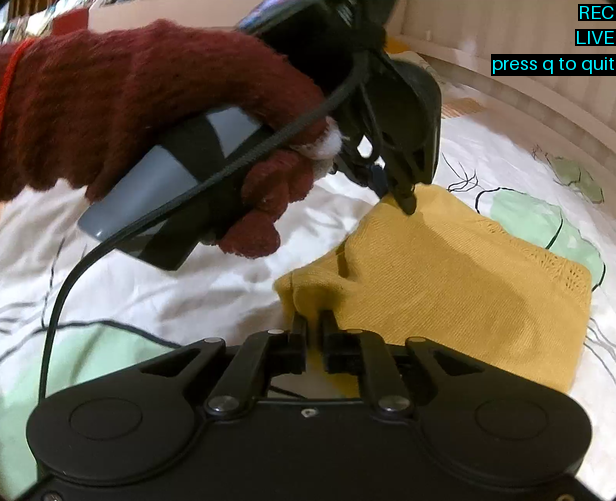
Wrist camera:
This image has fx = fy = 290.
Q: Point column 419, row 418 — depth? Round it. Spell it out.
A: Five centimetres
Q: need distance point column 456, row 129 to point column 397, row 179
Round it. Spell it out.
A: Sixty-one centimetres
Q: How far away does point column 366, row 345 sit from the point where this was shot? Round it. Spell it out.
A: Eight centimetres
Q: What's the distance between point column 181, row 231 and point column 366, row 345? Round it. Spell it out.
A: Nine centimetres
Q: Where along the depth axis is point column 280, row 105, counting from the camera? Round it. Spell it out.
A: Eleven centimetres
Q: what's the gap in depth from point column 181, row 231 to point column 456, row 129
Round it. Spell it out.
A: Fifty-one centimetres
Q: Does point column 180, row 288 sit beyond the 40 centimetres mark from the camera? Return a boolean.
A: False
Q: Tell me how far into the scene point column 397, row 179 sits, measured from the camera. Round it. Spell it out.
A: Seventeen centimetres
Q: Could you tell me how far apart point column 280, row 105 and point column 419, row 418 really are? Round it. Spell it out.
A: Eleven centimetres
